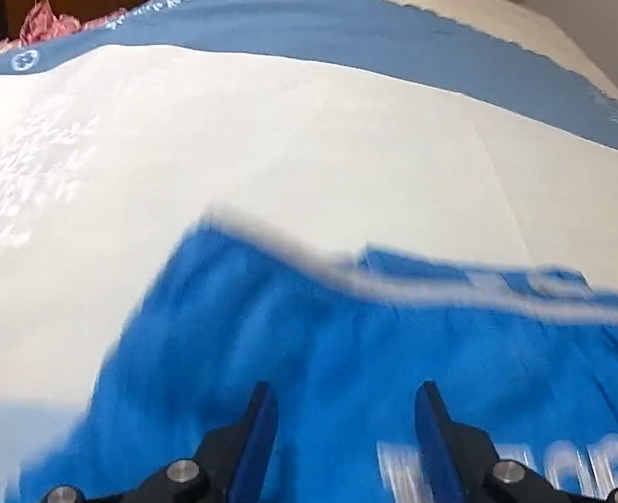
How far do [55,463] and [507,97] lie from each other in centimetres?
54.0

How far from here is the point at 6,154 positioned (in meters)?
0.25

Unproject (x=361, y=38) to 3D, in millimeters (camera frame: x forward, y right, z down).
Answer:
(443, 55, -251)

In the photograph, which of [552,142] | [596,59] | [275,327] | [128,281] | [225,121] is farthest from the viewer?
[596,59]

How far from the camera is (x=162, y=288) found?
15.0 centimetres

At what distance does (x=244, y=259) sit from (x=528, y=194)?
0.935 ft

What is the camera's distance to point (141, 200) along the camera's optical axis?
24.5 centimetres

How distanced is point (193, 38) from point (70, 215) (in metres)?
0.24

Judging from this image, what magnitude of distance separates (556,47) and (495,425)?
0.93 metres

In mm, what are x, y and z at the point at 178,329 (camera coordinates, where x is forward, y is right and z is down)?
(142, -47, 27)

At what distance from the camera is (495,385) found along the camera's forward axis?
6.47 inches

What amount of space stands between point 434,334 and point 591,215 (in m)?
0.29

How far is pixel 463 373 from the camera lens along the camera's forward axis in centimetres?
16.6

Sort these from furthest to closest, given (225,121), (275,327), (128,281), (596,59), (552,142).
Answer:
(596,59), (552,142), (225,121), (128,281), (275,327)

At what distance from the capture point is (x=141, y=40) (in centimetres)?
35.9

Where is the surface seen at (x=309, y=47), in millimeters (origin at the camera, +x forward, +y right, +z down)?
(399, -4, -213)

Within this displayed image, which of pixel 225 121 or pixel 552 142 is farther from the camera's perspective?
pixel 552 142

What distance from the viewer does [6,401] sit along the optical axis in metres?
0.16

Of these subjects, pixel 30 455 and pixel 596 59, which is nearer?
pixel 30 455

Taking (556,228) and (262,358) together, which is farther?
(556,228)

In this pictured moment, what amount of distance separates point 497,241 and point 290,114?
188 millimetres

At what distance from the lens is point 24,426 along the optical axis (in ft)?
0.50

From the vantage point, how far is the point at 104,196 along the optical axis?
24.1cm
